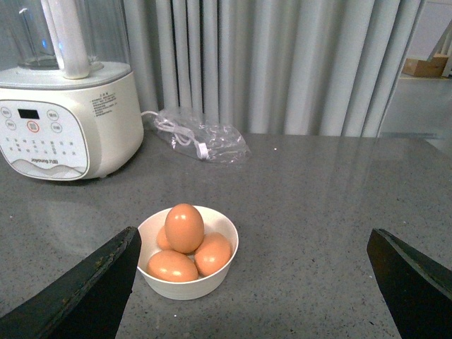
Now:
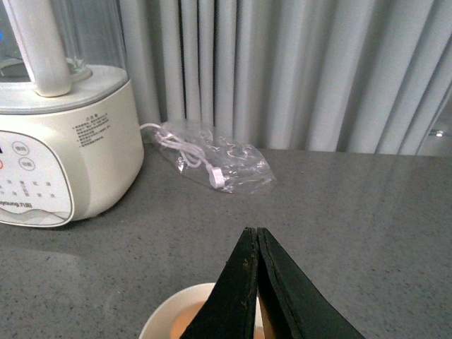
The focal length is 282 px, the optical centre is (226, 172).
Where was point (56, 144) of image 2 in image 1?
[78, 112]
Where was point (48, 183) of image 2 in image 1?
[71, 143]
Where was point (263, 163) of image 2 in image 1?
[240, 139]
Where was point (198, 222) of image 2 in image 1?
[185, 181]
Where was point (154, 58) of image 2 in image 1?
[152, 57]
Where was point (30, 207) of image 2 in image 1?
[57, 163]
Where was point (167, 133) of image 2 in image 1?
[163, 119]
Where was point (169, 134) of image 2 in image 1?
[165, 120]
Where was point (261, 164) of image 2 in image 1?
[239, 139]
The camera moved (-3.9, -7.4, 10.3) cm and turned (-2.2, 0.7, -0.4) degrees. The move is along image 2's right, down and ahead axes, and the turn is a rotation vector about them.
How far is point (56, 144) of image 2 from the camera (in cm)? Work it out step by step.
Match in image 1: (78, 112)
Lens distortion: small
Without the rotation = (78, 112) rotated by (2.2, -0.7, 0.4) degrees = (73, 99)
Parallax in y = 99 - 144 = -45 px
Pixels from centre = 99 - 172 = -73 px
Depth = (focal length * move down - pixels from centre * move ahead) / parallax = (282 * (-7.4) - (-73) * 10.3) / (-45) = (-2086.8 - (-751.9)) / (-45) = -1334.9 / (-45) = 29.7 cm
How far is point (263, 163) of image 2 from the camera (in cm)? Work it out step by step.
Match in image 1: (240, 139)
Lens distortion: small
Without the rotation = (240, 139) rotated by (2.2, -0.7, 0.4) degrees = (237, 128)
Parallax in y = 128 - 163 = -35 px
Pixels from centre = 128 - 172 = -44 px
Depth = (focal length * move down - pixels from centre * move ahead) / parallax = (282 * (-7.4) - (-44) * 10.3) / (-35) = (-2086.8 - (-453.2)) / (-35) = -1633.6 / (-35) = 46.7 cm
